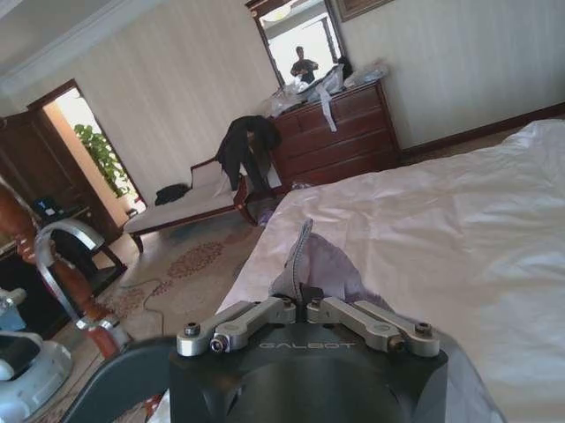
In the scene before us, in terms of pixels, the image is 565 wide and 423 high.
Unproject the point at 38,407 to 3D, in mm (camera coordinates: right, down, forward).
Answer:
(-1457, 1176, 2079)

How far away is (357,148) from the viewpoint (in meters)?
3.119

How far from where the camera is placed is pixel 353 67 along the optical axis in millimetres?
3261

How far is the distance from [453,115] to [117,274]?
373.7 centimetres

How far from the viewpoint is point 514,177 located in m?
1.186

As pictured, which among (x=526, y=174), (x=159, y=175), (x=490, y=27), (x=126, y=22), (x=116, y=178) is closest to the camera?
(x=526, y=174)

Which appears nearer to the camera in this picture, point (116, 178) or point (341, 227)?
point (341, 227)

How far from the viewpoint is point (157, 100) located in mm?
3975

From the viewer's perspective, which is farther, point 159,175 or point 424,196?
point 159,175

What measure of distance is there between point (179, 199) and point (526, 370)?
388.4cm

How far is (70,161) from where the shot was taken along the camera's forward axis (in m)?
4.806

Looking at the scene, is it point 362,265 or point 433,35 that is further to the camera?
point 433,35

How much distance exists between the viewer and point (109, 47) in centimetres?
383.0

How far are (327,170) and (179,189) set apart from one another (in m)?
1.965

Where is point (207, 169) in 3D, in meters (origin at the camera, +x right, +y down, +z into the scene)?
(-0.848, -0.531, 4.103)

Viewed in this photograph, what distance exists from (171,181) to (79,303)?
3.689 metres

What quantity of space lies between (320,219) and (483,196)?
1.985 ft

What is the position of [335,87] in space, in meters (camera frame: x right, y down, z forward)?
(0.497, -1.100, 2.984)

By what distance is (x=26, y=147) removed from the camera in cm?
427.0

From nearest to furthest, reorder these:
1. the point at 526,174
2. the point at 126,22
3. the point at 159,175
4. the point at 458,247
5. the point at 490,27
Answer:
the point at 458,247 < the point at 526,174 < the point at 490,27 < the point at 126,22 < the point at 159,175

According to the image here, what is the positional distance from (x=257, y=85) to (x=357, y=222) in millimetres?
2709

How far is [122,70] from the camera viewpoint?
12.872 ft

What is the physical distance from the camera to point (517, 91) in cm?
300.5
